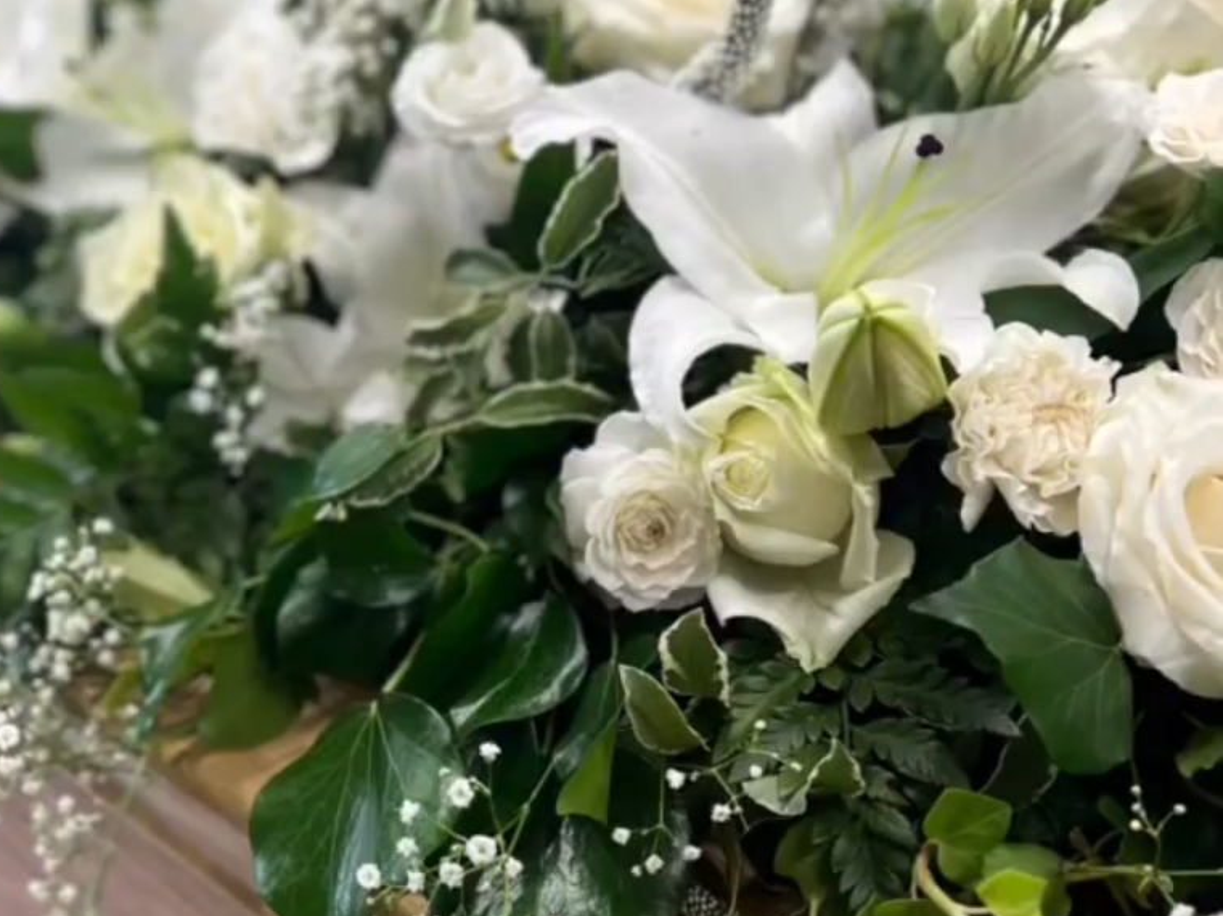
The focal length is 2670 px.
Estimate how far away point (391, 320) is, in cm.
83.8
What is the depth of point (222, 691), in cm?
77.4
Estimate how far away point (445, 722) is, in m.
0.71
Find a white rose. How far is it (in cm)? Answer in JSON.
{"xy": [794, 516], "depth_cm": 68.2}
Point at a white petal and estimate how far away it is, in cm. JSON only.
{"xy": [698, 184], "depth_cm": 73.3}
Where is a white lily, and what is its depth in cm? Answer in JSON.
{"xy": [846, 208], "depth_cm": 74.0}
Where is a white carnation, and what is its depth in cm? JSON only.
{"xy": [1027, 426], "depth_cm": 65.9}
